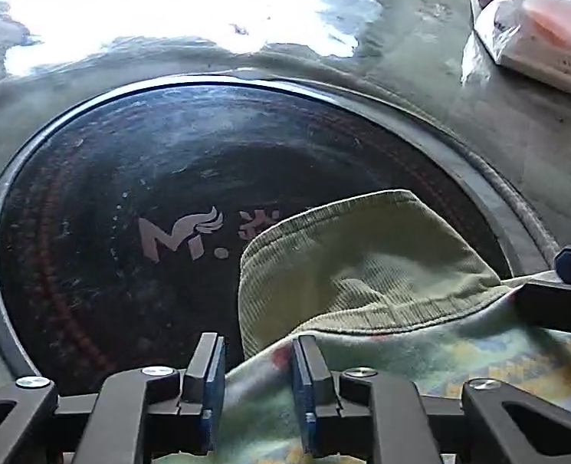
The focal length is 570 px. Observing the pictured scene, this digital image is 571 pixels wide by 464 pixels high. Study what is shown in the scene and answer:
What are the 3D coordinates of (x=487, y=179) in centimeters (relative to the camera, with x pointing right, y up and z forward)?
(11.7, 2.9, 31.5)

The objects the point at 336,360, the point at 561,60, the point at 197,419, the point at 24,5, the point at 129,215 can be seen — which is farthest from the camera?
the point at 561,60

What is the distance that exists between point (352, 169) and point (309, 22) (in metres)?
0.17

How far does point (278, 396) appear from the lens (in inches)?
6.39

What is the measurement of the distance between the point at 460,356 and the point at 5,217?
0.18m

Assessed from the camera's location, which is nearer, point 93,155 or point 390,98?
point 93,155

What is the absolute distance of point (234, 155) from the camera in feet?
0.89

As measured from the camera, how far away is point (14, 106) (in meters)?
0.26

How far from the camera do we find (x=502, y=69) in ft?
1.43

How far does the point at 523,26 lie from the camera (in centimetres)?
41.9

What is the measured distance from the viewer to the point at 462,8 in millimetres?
530

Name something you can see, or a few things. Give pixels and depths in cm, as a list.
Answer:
- tissue pack (552, 38): 41.7 cm
- small patterned garment (484, 360): 19.6 cm
- black round hotplate (132, 192): 23.9 cm

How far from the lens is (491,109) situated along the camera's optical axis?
0.37 meters

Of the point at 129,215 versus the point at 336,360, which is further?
the point at 129,215

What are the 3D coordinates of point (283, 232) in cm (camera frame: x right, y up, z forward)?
(-0.1, 0.0, 21.8)

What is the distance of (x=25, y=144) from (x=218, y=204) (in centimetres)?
9.5

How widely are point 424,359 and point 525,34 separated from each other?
340mm

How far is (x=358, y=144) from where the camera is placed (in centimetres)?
30.7
